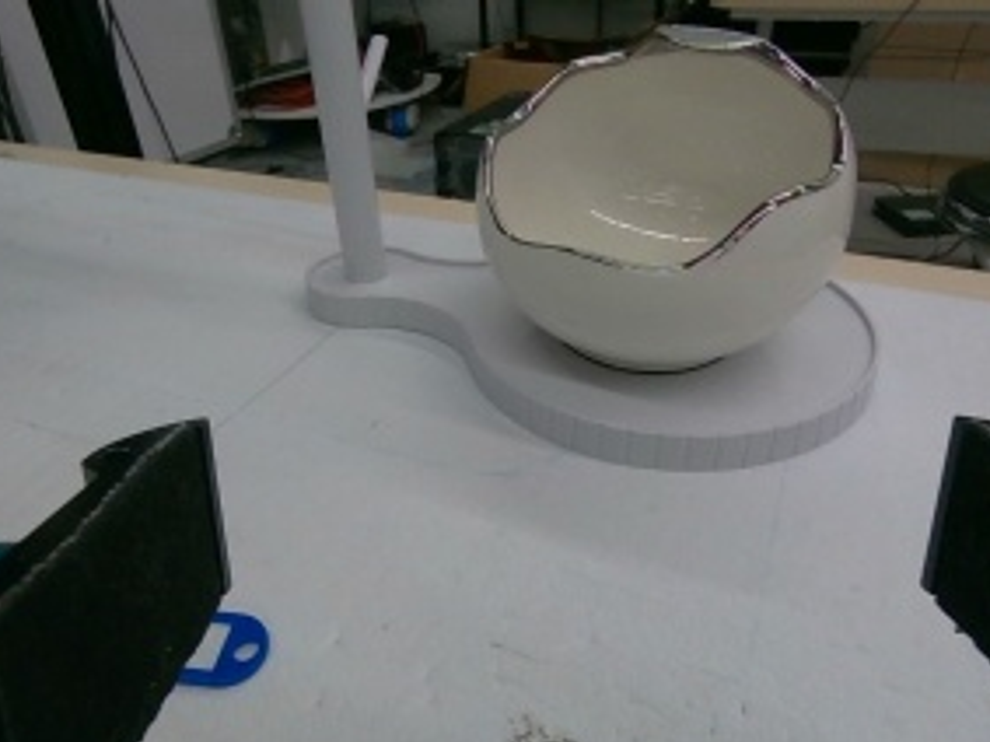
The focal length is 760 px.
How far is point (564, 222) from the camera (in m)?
0.316
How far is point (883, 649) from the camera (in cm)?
20.1
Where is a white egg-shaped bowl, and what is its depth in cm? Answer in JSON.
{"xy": [666, 180], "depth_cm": 31.7}
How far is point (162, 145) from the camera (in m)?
2.241
